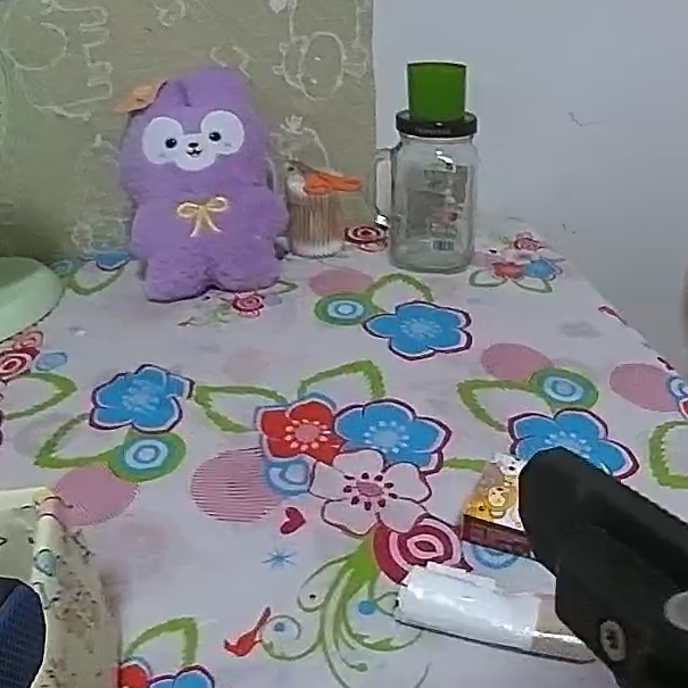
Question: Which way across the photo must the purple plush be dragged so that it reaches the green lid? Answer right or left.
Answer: right

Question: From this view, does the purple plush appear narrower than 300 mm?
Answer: yes

